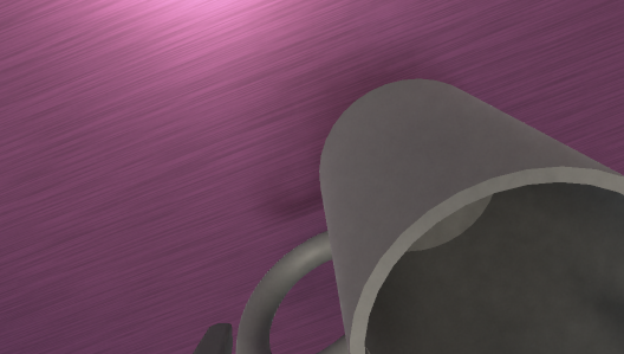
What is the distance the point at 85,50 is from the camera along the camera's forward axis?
15.9 cm

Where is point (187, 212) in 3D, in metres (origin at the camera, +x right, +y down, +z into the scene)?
(-0.050, 0.014, 0.184)

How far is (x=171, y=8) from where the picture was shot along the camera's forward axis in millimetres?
155

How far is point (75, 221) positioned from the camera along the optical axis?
18.3 cm

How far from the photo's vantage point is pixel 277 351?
8.32 inches

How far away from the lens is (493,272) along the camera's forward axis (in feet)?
0.53

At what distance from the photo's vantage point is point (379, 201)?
10.1cm

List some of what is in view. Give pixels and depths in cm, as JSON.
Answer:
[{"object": "mug", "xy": [483, 275], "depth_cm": 16.4}]

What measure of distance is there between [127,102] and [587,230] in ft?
0.51

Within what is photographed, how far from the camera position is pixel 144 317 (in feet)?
0.66

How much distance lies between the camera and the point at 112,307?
19.9 cm

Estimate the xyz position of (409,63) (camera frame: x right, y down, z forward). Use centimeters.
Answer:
(3.6, -4.2, 16.6)
